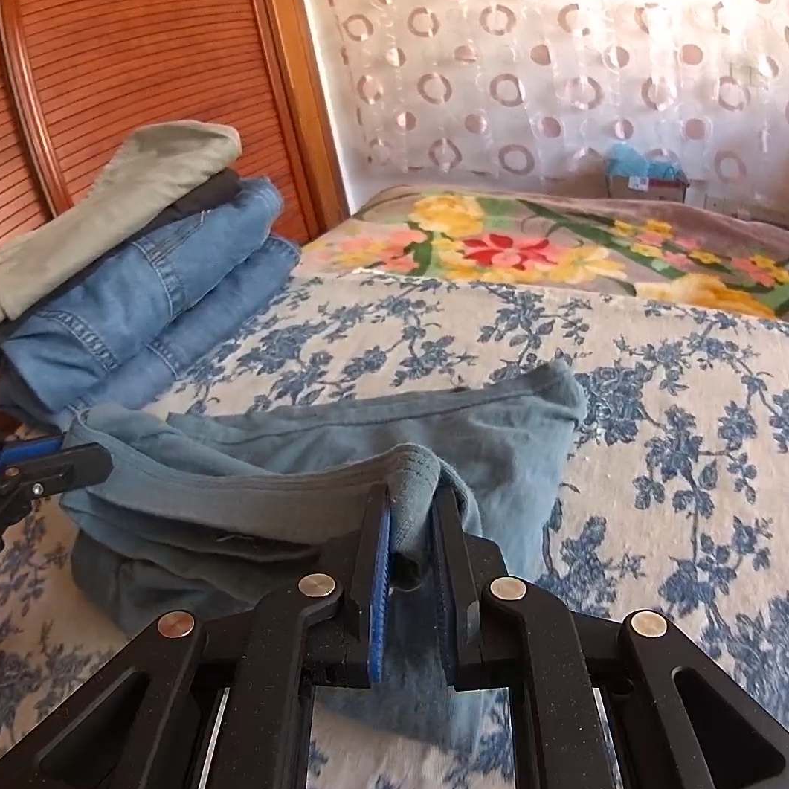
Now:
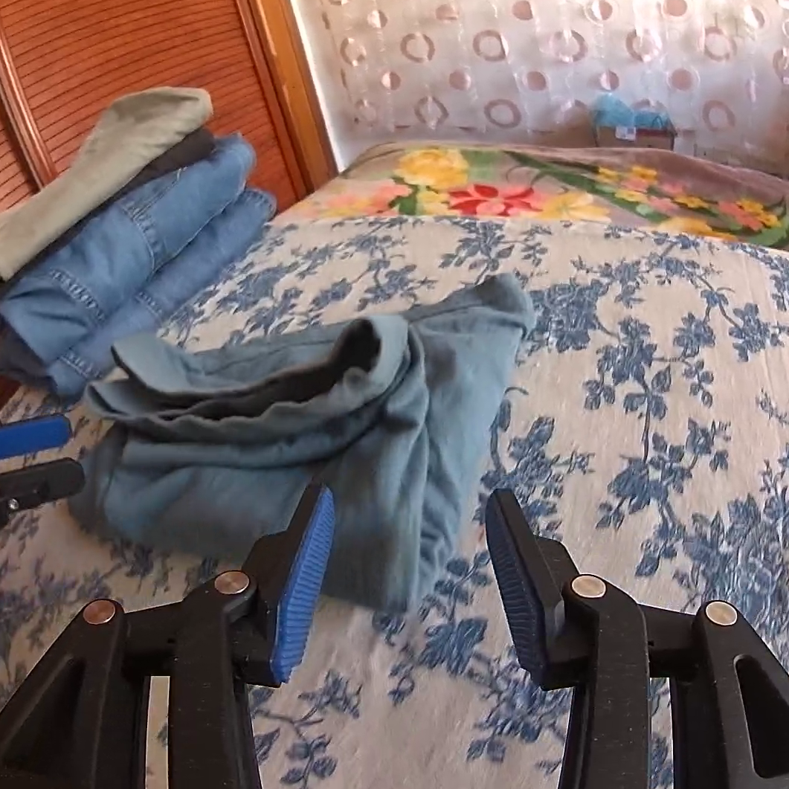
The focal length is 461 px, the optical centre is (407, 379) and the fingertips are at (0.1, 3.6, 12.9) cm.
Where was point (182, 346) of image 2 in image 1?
[201, 407]
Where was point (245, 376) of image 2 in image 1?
[276, 455]
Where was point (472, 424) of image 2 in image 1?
[529, 528]
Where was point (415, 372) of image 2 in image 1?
[468, 470]
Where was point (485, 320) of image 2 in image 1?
[539, 412]
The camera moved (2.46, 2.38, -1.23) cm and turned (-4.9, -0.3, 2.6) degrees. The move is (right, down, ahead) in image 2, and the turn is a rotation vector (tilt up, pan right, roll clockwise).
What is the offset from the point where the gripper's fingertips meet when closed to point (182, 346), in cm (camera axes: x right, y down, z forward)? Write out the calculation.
Same point in image 1: (201, 407)
Lens distortion: too large to triangulate
Depth ≈ 30.5 cm
Right of the camera ≈ -16.3 cm
Down from the camera ≈ -2.4 cm
Offset = (right, down, depth) - fingertips = (-16.3, -2.4, 30.5) - (0.1, 3.6, 12.9) = (-16.4, -6.0, 17.6) cm
Between the fingers? no
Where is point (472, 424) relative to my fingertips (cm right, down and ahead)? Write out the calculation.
Same point in image 1: (529, 528)
Lens distortion: too large to triangulate
Depth ≈ 18.2 cm
Right of the camera = (x - centre x) · depth / focal length = (472 - 407) · 18.2 / 461 = 2.6 cm
Down from the camera = (y - centre y) · depth / focal length = (424 - 379) · 18.2 / 461 = 1.8 cm
Offset = (right, down, depth) - fingertips = (2.6, 1.8, 18.2) - (0.1, 3.6, 12.9) = (2.5, -1.8, 5.3) cm
Between the fingers? no
